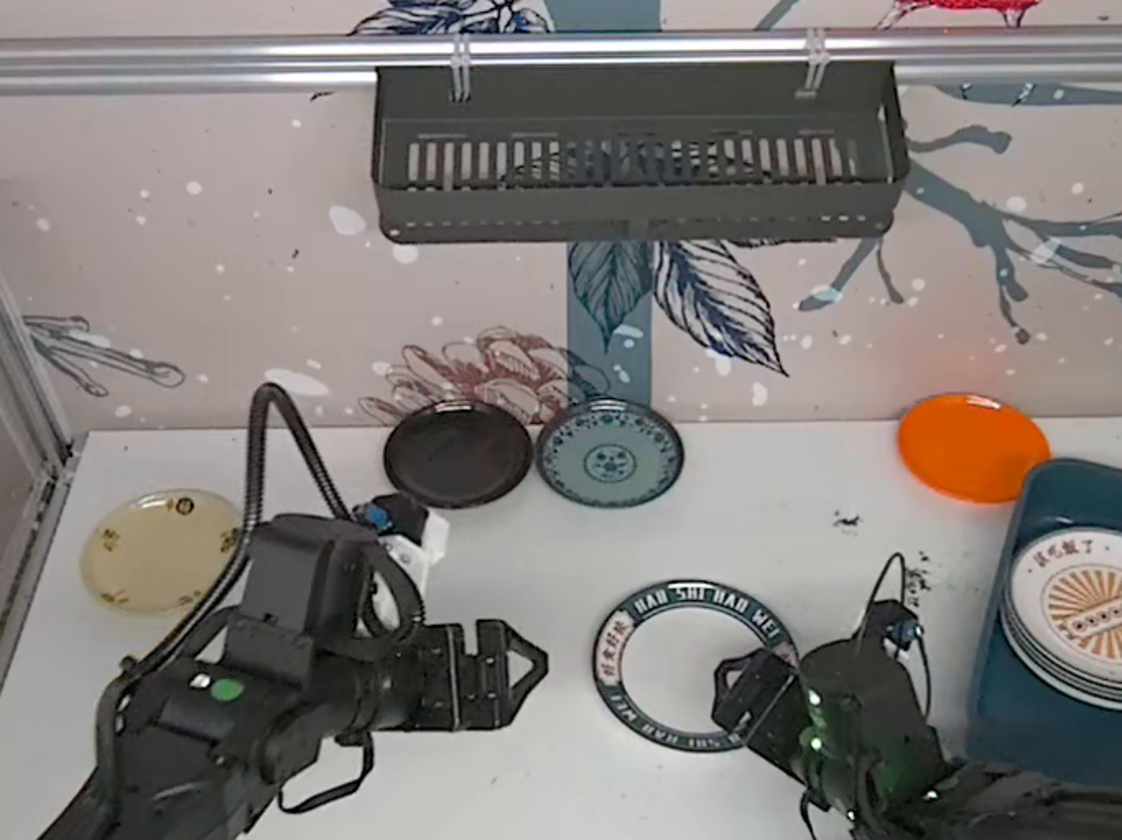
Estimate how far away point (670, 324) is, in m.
1.182
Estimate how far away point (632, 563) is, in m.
1.131
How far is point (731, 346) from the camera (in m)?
1.207
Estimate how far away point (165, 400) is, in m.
1.233
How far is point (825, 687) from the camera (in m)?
0.734
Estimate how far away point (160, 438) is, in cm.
124.3
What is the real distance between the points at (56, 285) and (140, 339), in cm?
9.6
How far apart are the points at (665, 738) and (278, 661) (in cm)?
44.1
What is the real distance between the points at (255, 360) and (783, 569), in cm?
56.5
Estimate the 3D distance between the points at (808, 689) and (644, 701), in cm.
29.3
